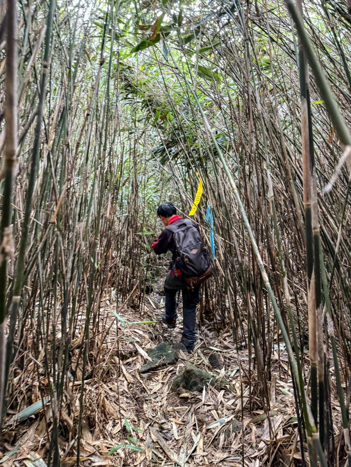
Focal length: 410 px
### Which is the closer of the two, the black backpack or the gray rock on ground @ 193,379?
gray rock on ground

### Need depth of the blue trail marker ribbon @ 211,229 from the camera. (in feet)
13.4

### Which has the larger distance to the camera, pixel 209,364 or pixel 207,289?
pixel 207,289

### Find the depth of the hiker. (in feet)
15.3

